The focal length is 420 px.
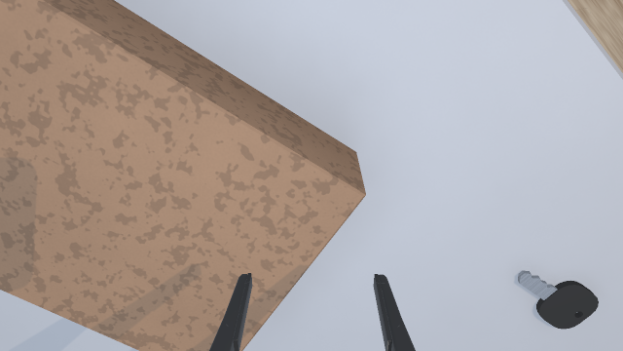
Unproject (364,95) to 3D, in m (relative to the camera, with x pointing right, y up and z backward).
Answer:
(0.021, 0.032, -0.165)

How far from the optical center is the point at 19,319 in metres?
0.216

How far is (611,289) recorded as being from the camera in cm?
20.3

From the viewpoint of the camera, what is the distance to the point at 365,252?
0.644ft

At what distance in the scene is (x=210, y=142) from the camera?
0.131 meters

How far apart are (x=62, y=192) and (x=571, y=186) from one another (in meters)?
0.200

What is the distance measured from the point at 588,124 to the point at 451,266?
84 mm

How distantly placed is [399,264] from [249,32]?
12.3 cm

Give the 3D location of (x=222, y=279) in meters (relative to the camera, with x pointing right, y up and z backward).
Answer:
(-0.033, -0.038, -0.153)

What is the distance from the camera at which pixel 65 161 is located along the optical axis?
0.442 feet

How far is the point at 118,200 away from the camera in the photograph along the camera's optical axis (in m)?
0.140

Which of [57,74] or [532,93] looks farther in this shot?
[532,93]

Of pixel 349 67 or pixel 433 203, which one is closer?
pixel 349 67

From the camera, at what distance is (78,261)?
151 millimetres

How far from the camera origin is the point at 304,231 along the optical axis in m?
0.144

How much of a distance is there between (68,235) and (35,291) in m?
0.031
